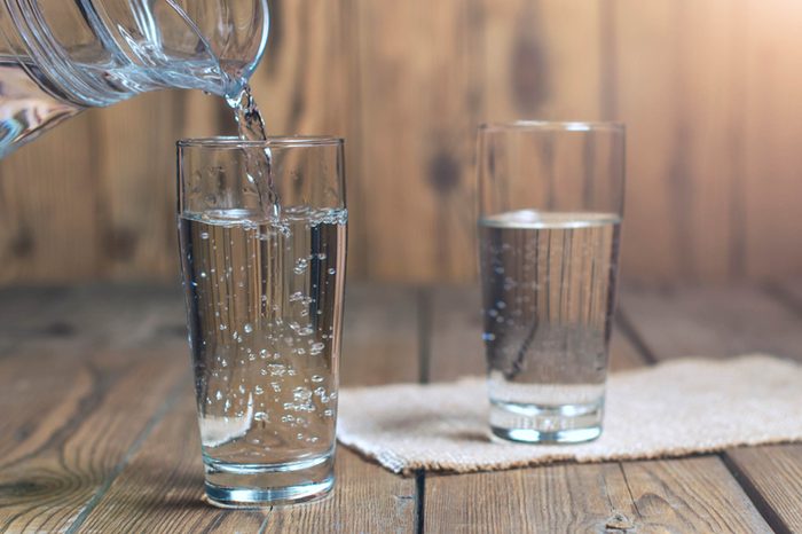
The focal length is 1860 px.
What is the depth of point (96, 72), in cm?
73.4
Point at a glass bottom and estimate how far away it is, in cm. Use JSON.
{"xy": [268, 483], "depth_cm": 74.4}
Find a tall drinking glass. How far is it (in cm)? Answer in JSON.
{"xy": [264, 309], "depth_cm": 73.2}
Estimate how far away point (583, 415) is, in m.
0.82
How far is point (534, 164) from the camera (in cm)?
82.0
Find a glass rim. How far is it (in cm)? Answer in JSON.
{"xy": [264, 143], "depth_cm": 73.1}
